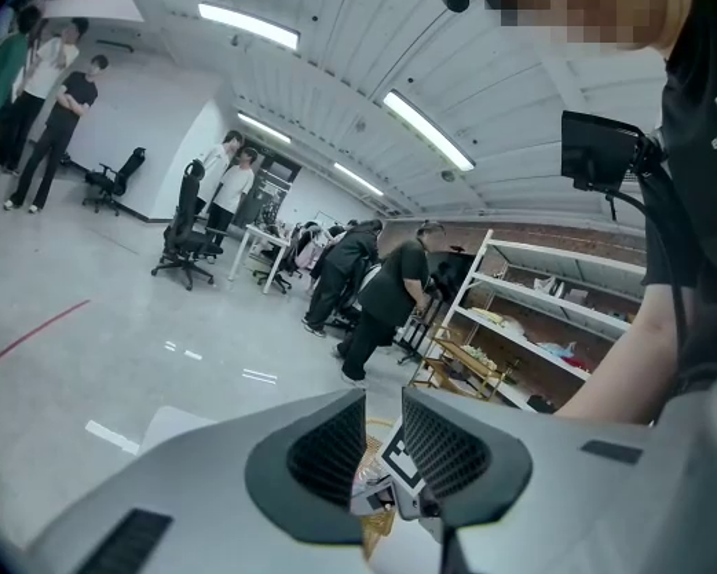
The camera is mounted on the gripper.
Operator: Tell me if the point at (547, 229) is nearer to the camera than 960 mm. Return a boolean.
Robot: False
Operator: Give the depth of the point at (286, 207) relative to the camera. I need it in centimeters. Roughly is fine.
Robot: 515 cm.
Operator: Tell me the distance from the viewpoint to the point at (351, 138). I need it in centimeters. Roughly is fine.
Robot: 332 cm.
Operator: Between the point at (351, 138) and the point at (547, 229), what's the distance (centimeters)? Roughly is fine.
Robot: 349 cm.
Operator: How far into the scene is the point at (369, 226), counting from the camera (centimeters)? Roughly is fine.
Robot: 241 cm.
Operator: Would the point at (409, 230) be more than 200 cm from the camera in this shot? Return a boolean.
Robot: True
